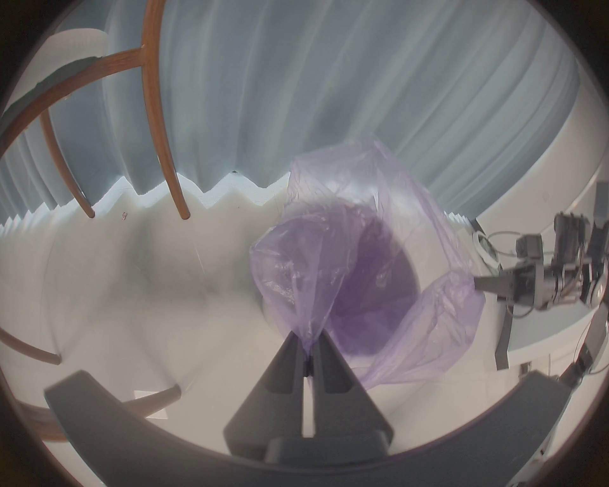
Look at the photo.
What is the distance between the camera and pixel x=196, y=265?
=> 34.5 cm.
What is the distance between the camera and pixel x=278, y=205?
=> 53.2 cm.
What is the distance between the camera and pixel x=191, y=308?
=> 29.5 cm.
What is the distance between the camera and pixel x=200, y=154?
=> 32.6 cm.
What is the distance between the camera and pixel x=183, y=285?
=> 31.3 cm.
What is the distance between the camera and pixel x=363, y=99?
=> 31.5 cm.
